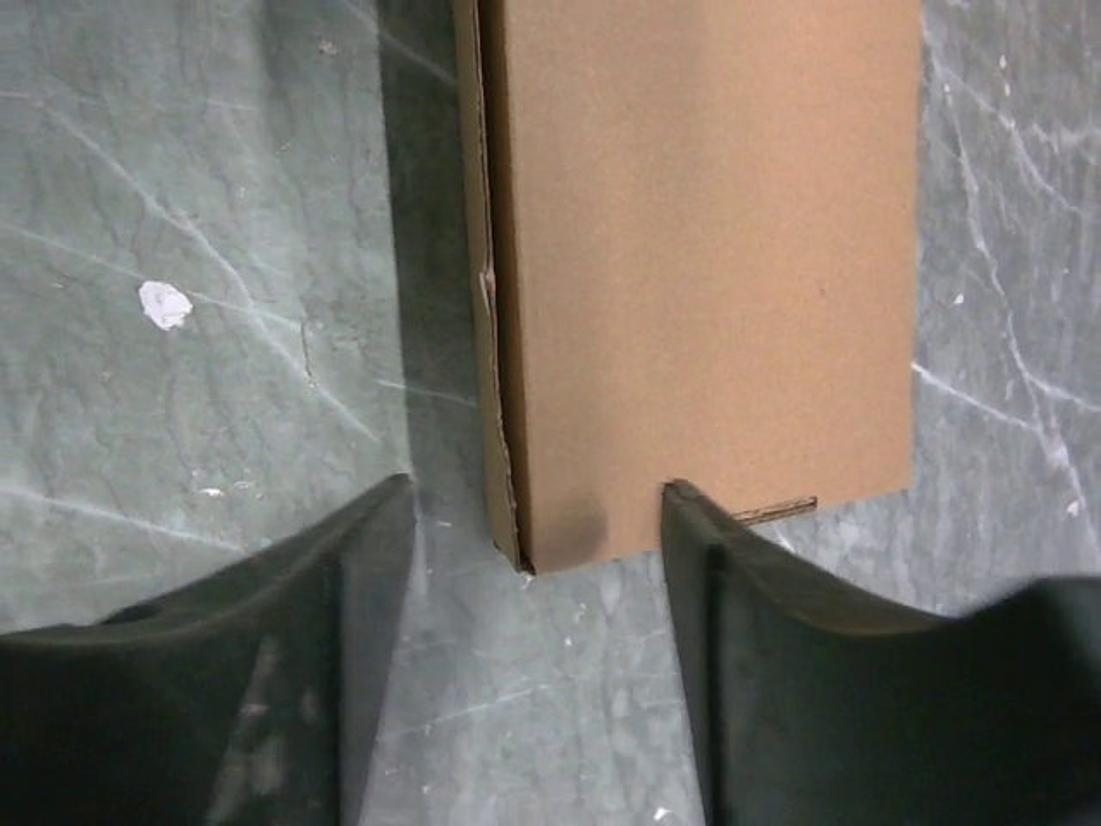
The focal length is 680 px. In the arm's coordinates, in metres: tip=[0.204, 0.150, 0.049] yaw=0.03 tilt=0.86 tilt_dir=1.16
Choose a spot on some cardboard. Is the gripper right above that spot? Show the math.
Cardboard: pixel (694, 167)
Where the gripper would land: (536, 477)
Error right in the picture ≈ 0.041 m
Error up in the picture ≈ 0.073 m
Picture right, in the arm's axes = (cos(yaw), sin(yaw)) = (cos(0.03), sin(0.03)) = (1.000, 0.030)
Picture up, in the arm's axes = (-sin(yaw), cos(yaw)) = (-0.030, 1.000)
Move = error right · picture right + error up · picture up = 0.041 · (1.000, 0.030) + 0.073 · (-0.030, 1.000) = (0.039, 0.074) m
Target = tip + move = (0.204, 0.150) + (0.039, 0.074) = (0.243, 0.224) m
Distance to move = √(0.039² + 0.074²) = 0.084 m
Lined up (within 0.02 m)? 0.084 ≥ 0.02, so no
